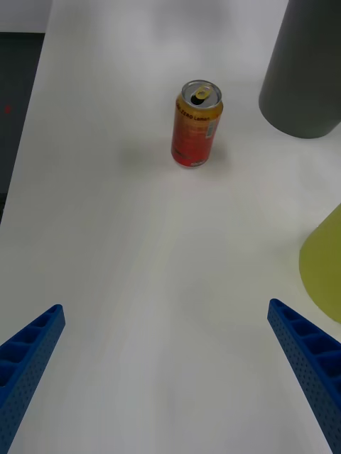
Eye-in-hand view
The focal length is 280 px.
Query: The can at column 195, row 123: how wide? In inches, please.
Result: ~2.4 inches
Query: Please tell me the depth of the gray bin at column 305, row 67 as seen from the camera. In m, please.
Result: ~0.408 meters
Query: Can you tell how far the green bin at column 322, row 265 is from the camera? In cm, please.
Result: ~34.9 centimeters
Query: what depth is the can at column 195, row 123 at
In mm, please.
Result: ~374 millimeters
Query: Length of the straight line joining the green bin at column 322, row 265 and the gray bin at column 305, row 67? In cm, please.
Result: ~29.3 centimeters
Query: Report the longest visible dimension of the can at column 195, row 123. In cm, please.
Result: ~12.6 centimeters
